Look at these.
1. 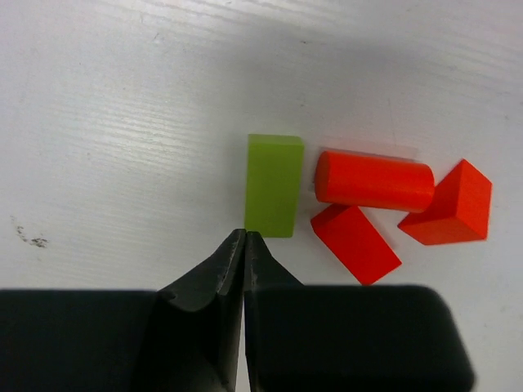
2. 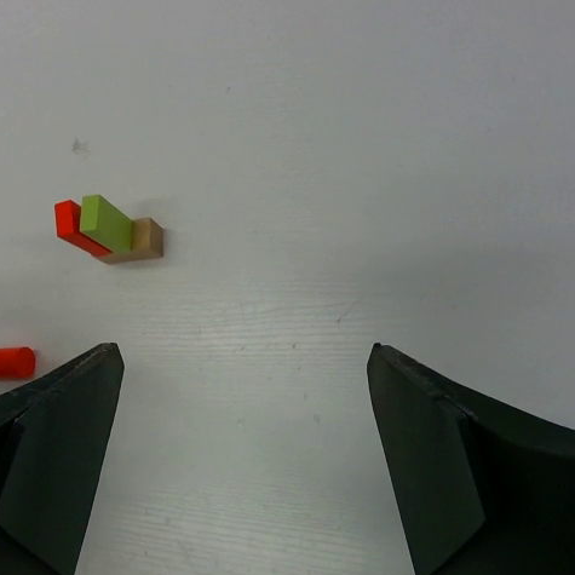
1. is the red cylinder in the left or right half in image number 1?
right
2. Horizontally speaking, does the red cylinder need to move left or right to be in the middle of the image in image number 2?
right
